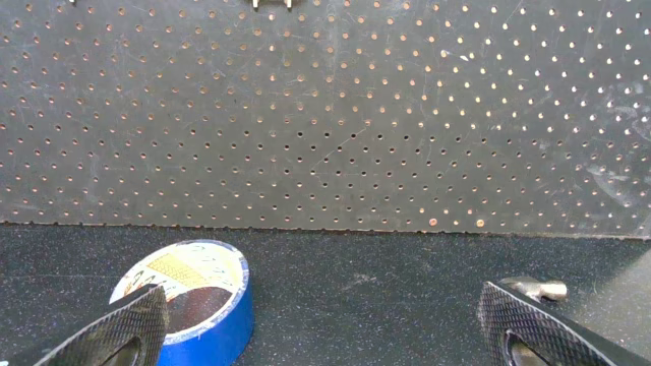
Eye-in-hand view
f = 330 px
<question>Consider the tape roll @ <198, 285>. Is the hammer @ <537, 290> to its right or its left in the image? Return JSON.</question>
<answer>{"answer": "right"}</answer>
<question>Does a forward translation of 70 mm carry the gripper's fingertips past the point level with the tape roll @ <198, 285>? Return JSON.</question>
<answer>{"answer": false}</answer>
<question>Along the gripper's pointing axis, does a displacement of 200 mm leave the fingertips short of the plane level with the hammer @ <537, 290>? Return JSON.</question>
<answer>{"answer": false}</answer>
